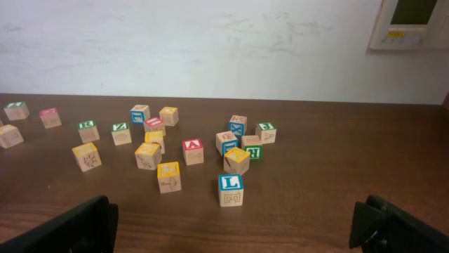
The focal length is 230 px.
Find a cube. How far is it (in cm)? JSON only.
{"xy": [229, 181], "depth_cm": 30.2}
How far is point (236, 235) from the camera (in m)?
0.268
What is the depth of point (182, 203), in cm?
30.9
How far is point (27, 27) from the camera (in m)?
0.554
